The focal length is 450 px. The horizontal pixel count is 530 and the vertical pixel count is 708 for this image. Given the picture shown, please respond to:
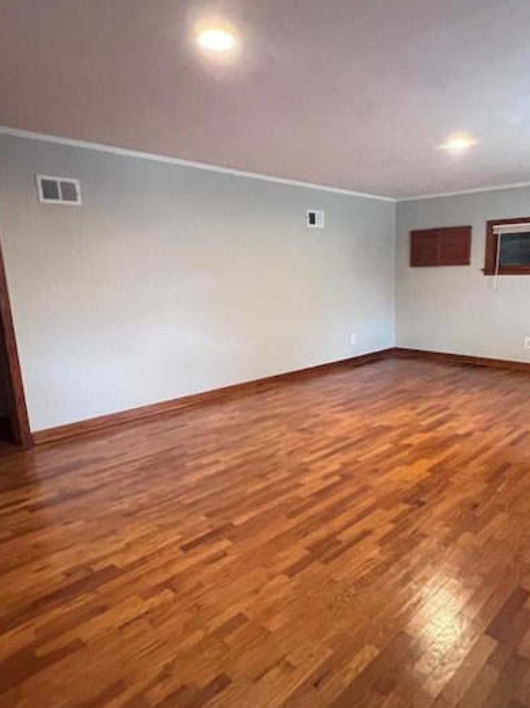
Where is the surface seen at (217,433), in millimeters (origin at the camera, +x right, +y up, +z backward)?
(-357, -680, -3852)

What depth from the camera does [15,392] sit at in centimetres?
377

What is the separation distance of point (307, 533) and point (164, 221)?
3.22 m

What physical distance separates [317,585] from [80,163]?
3.65 metres

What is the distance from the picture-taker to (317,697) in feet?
4.50

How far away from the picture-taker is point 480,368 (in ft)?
18.3

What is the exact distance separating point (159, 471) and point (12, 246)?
2.03 meters

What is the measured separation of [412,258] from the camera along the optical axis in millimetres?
6393

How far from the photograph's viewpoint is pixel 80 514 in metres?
2.71

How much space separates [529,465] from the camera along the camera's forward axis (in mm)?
2753

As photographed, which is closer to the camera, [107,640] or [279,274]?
[107,640]

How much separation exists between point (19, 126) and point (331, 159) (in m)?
2.45

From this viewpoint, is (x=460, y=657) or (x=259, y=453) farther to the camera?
(x=259, y=453)

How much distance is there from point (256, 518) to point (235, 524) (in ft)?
0.39

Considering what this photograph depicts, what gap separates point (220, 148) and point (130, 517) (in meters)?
2.98

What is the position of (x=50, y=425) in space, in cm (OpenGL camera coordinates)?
(-169, -60, -396)

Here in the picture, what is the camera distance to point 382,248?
6457 millimetres

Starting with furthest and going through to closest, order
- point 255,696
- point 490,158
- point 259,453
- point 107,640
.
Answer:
1. point 490,158
2. point 259,453
3. point 107,640
4. point 255,696

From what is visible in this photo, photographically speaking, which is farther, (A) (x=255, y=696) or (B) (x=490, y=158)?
(B) (x=490, y=158)

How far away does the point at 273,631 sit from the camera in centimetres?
167

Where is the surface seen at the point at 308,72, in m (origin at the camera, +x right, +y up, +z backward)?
(0.25, 1.43, -2.33)

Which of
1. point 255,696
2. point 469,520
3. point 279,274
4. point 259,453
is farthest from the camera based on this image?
point 279,274

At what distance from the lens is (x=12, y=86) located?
2.73 m
